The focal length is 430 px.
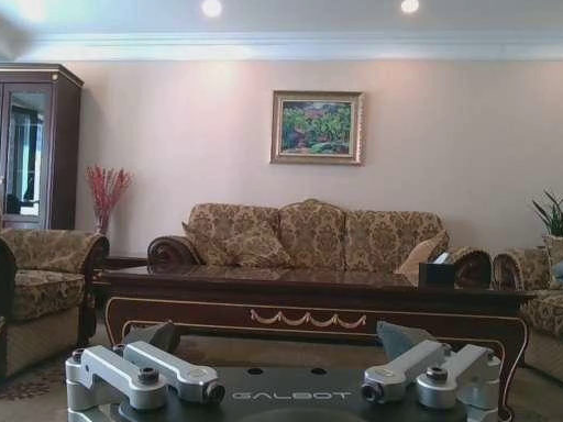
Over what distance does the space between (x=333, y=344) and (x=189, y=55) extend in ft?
9.37

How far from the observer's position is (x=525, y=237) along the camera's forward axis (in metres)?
3.73

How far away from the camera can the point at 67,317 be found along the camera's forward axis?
218.7 cm

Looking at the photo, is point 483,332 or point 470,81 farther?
point 470,81

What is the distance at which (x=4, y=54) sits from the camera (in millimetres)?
3929

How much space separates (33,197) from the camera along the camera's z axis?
3.58 metres

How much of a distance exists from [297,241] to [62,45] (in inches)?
114.16

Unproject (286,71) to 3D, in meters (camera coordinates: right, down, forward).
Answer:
(0.039, -1.239, 3.914)

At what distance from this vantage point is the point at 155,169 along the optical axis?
3.90 m

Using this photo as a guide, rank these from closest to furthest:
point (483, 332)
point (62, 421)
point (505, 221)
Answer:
1. point (62, 421)
2. point (483, 332)
3. point (505, 221)

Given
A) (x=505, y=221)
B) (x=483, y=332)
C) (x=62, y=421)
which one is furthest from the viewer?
(x=505, y=221)

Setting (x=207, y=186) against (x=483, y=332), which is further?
(x=207, y=186)

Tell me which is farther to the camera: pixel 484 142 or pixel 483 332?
pixel 484 142

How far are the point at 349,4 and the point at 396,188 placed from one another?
1.53 meters

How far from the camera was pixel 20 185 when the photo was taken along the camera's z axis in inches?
141.68

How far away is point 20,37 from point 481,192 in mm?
4447

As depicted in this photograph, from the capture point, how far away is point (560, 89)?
382.5 centimetres

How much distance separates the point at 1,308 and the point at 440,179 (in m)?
3.36

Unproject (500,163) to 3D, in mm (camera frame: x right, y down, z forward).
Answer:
(1862, -404, 3794)

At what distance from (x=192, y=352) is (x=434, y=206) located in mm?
2424

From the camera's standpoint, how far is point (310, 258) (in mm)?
3431

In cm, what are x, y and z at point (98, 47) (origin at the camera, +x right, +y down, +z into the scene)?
(-171.5, -153.0, 399.3)

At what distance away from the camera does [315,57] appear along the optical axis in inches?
154.10
